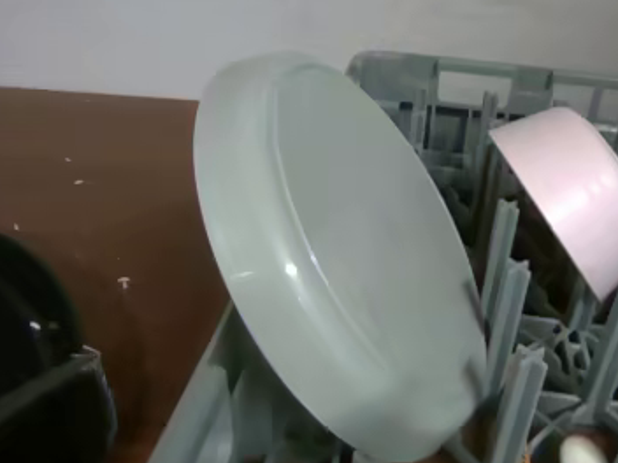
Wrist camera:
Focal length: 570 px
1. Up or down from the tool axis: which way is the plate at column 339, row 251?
down
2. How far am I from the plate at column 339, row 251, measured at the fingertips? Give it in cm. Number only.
9.9
